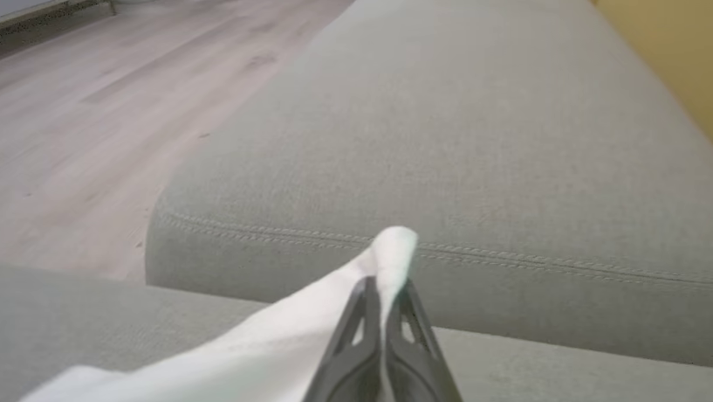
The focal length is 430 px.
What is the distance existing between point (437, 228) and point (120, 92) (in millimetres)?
1596

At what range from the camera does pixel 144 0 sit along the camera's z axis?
9.590ft

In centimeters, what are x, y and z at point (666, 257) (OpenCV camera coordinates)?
(22.3, 4.0, 29.3)

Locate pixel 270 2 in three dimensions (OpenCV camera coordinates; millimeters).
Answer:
(-511, -1176, 2752)

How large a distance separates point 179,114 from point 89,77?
601 millimetres

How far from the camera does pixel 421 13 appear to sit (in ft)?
2.45

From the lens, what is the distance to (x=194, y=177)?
0.40 metres

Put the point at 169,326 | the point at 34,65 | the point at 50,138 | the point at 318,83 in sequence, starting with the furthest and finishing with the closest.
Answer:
the point at 34,65
the point at 50,138
the point at 318,83
the point at 169,326

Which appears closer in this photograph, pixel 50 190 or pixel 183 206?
pixel 183 206

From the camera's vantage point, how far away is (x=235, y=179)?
38.7cm

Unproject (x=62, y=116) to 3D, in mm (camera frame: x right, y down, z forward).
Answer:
(-934, -264, 1440)

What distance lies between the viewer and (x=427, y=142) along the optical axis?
39.5 cm

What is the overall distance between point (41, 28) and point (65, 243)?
2.14 meters

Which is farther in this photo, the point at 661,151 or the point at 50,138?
the point at 50,138

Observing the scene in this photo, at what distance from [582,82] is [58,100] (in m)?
1.67

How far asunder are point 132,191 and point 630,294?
1046 mm

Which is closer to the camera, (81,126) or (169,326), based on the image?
(169,326)

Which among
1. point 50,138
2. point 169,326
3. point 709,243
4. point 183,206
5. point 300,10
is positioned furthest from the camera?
point 300,10

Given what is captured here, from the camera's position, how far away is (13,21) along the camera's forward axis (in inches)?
91.94

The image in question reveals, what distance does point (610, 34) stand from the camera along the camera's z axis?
2.340 feet

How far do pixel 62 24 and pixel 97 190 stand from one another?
1.98 meters

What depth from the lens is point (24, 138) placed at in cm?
131.8

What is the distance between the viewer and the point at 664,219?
31.3 cm
